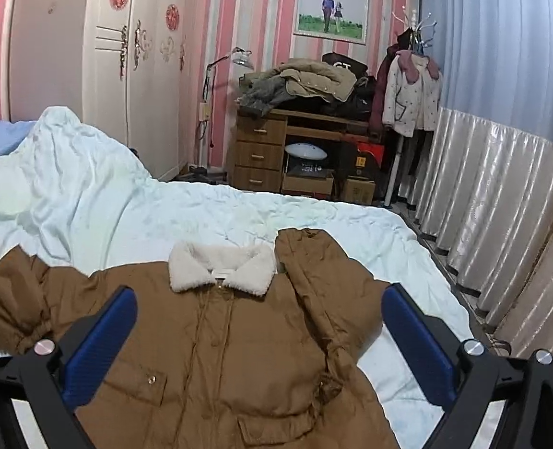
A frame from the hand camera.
The distance from the camera to point x=281, y=368 is 0.4 meters.
The depth at point x=390, y=146 is 2.1 meters.
The distance of point x=252, y=138 from point x=390, y=146 is about 1.1 meters.
